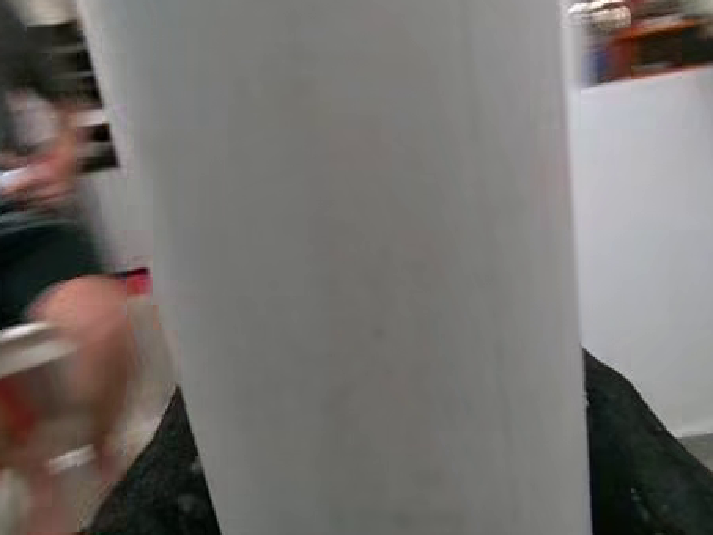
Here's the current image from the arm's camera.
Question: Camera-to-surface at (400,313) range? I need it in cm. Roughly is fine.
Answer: 6 centimetres.

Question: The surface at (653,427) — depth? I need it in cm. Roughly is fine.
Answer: Approximately 7 centimetres.

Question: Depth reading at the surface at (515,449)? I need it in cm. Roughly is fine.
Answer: I'd estimate 5 centimetres.

